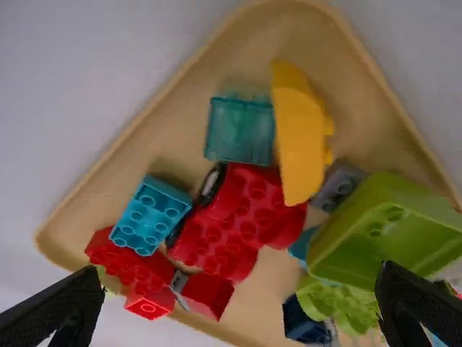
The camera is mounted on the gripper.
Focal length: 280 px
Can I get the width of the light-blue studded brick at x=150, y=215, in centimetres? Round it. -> approx. 3 centimetres
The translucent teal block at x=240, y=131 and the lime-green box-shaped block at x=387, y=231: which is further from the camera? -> the lime-green box-shaped block
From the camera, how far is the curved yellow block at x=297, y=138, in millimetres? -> approx. 125 millimetres
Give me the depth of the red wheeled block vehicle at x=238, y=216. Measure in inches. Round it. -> approx. 7 inches
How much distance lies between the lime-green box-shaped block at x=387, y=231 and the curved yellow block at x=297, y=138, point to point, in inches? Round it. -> approx. 4 inches
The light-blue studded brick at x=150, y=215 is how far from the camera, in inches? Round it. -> approx. 7 inches
